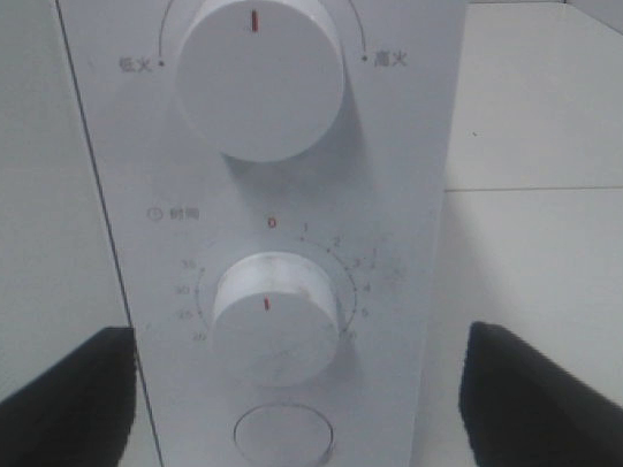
**Report the depth value at the round button at (x=282, y=436).
[1] 0.29 meters [2] 0.21 meters**
2

**Depth estimate for the point at (x=280, y=245), please.
[1] 0.16 meters [2] 0.08 meters [3] 0.04 meters**
1

**Let me know whether the point at (x=549, y=71) is farther from the camera than 0.3 meters.
[1] No [2] Yes**
2

**is the point at (x=531, y=392) more distant from the lens than the point at (x=427, y=244)
[1] Yes [2] No**
2

**Could you estimate how far the point at (x=276, y=38) is from the camera?
[1] 0.21 meters [2] 0.12 meters [3] 0.06 meters [4] 0.04 meters**
2

**Which of these is closer to the viewer: the point at (x=382, y=428) or the point at (x=457, y=28)?
[1] the point at (x=382, y=428) [2] the point at (x=457, y=28)**
2

**Tell me how far it is between the round button at (x=282, y=436) and the point at (x=457, y=28).
[1] 0.23 meters [2] 0.09 meters [3] 0.15 meters**
3

**What's the length of the vector from the point at (x=276, y=38) to the point at (x=382, y=428)?
[1] 0.08 meters [2] 0.14 meters**
2

